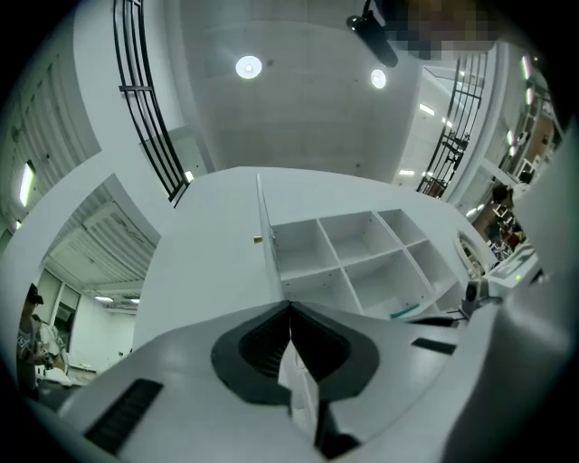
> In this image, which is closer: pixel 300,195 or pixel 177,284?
pixel 177,284
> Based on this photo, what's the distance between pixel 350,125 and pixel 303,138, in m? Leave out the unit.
1.71
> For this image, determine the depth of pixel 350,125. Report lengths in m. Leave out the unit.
3.69
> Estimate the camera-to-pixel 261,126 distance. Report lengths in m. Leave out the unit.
3.57
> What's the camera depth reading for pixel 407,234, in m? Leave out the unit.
0.80
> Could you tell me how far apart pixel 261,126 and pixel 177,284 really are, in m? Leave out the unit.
4.65
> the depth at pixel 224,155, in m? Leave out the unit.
3.81
